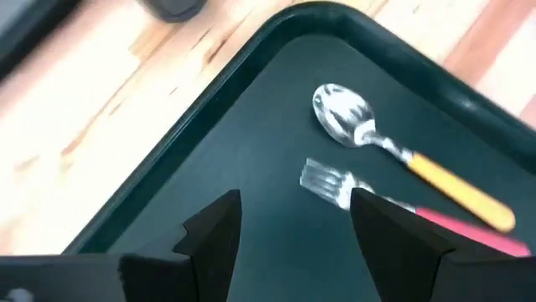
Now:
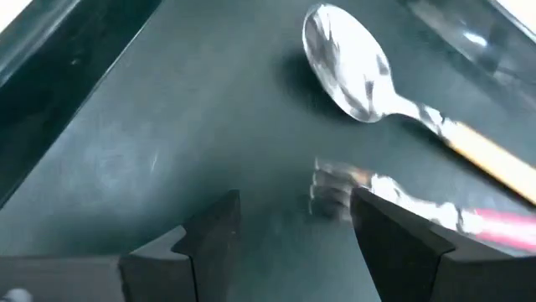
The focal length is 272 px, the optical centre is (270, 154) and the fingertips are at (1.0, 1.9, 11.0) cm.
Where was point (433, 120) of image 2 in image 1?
[394, 148]
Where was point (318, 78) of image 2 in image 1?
[319, 119]
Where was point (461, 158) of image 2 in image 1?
[415, 174]
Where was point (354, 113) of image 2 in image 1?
[341, 141]
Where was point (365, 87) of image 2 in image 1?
[348, 127]
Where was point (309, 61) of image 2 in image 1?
[314, 110]
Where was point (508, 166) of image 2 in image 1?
[449, 182]
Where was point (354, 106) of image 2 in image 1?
[341, 137]
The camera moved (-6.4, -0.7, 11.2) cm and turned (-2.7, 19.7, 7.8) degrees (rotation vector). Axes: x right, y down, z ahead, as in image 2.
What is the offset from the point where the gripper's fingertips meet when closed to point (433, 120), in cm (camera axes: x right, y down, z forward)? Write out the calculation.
In image 1: (394, 148)
Lens distortion: small
Corrected for the turn = (394, 148) rotated by (2.7, -19.7, -7.8) degrees = (291, 127)
Disparity in x = 291 − 433 = -142 px
Pixels from centre = 291 − 270 = 21 px
Depth = (focal length × move right − pixels from centre × move ahead) ÷ disparity = (272 × (-6.4) − 21 × 11.2) ÷ (-142) = (-1740.8 − 235.2) ÷ (-142) = -1976 ÷ (-142) = 13.9 cm
Right of the camera = (x − centre x) × depth ÷ focal length = (433 − 270) × 13.9 ÷ 272 = 8.3 cm
Down from the camera = (y − centre y) × depth ÷ focal length = (120 − 154) × 13.9 ÷ 272 = -1.7 cm
Offset = (right, down, depth) − fingertips = (8.3, -1.7, 13.9) − (1.0, 1.9, 11.0) = (7.3, -3.6, 2.9) cm
Would closing now pinch that exact spot? no
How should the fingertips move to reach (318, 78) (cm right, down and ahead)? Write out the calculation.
In image 1: (319, 119)
Lens distortion: small
Corrected for the turn = (319, 119) rotated by (2.7, -19.7, -7.8) degrees = (219, 106)
Disparity in x = 219 − 318 = -99 px
Pixels from centre = 219 − 270 = -51 px
Depth = (focal length × move right − pixels from centre × move ahead) ÷ disparity = (272 × (-6.4) − (-51) × 11.2) ÷ (-99) = (-1740.8 − (-571.2)) ÷ (-99) = -1169.6 ÷ (-99) = 11.8 cm
Right of the camera = (x − centre x) × depth ÷ focal length = (318 − 270) × 11.8 ÷ 272 = 2.1 cm
Down from the camera = (y − centre y) × depth ÷ focal length = (78 − 154) × 11.8 ÷ 272 = -3.3 cm
Offset = (right, down, depth) − fingertips = (2.1, -3.3, 11.8) − (1.0, 1.9, 11.0) = (1.1, -5.2, 0.8) cm
Would closing now pinch that exact spot? no
